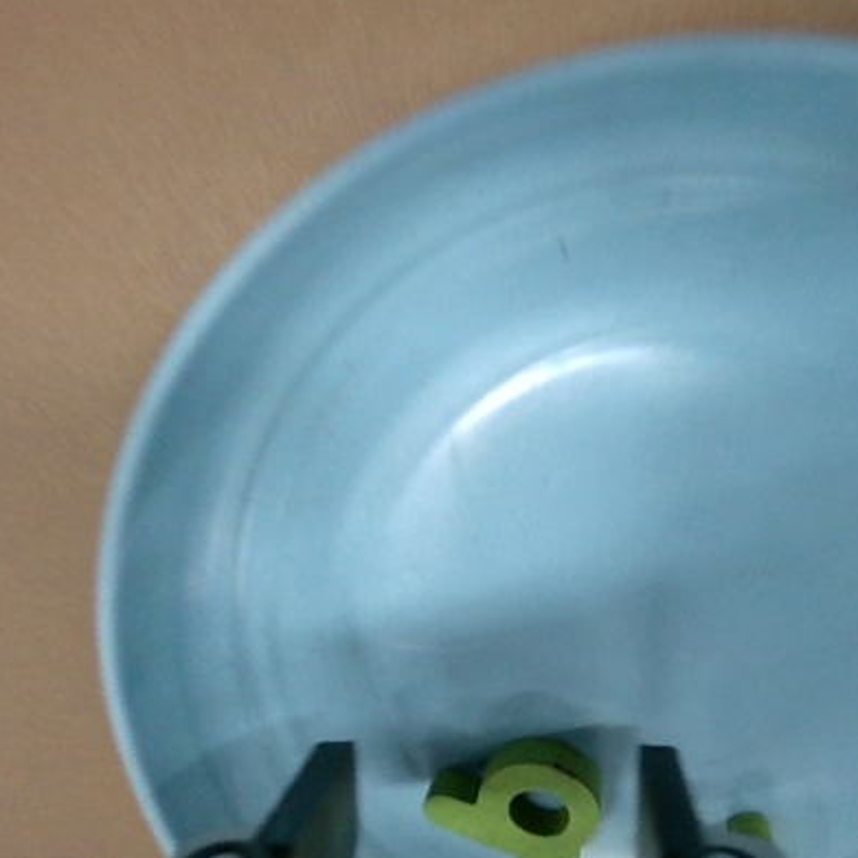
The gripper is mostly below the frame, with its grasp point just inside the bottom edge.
- What is the Euclidean distance from the gripper fingertips to the small green letter located at <521, 802>? No need to be exact.
- 7 mm
